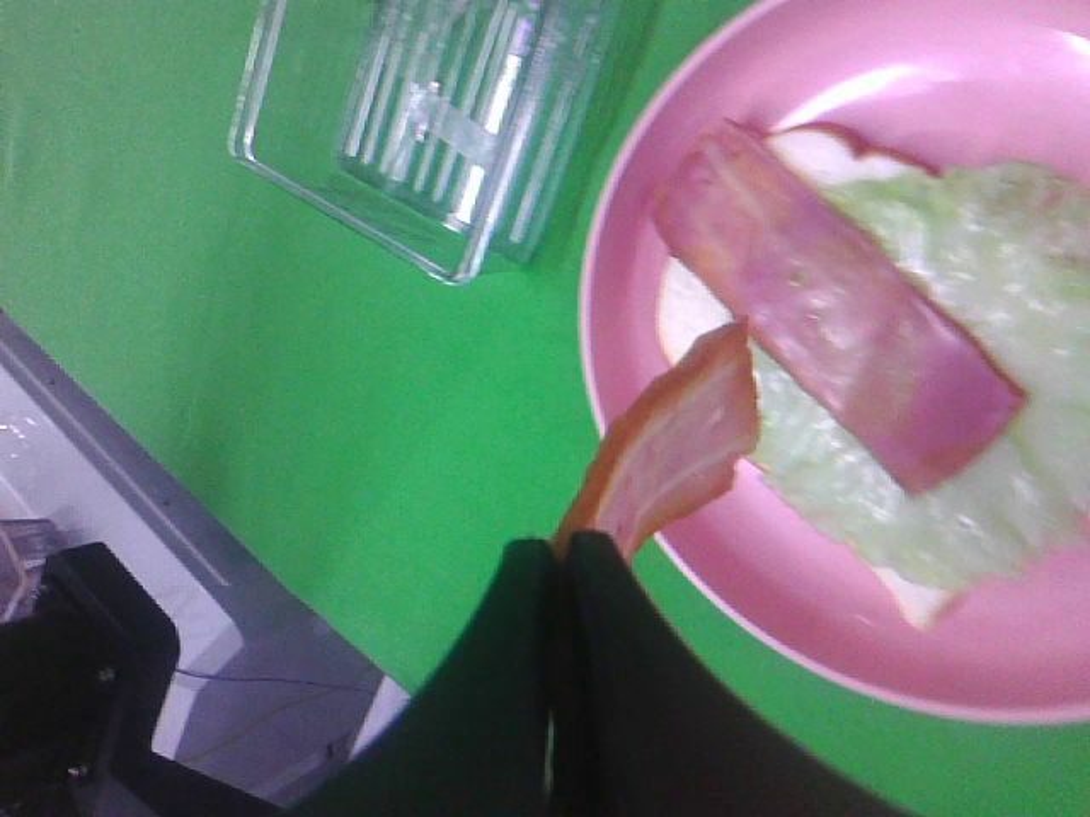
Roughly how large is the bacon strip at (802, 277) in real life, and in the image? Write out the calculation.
True span ~ 12.6 cm
Opposite edges: (685, 160), (978, 452)
Span in the image = sqrt((978 - 685)**2 + (452 - 160)**2) = 414 px
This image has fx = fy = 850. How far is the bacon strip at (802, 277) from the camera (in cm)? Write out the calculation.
Distance = focal length * true span / span in the image = 850 * 12.6 / 414 = 25.9 cm
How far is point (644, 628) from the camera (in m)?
0.090
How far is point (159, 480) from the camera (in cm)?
101.4
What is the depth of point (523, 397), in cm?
34.8
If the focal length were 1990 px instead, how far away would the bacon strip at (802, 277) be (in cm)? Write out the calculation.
Distance = focal length * true span / span in the image = 1990 * 12.6 / 414 = 60.6 cm
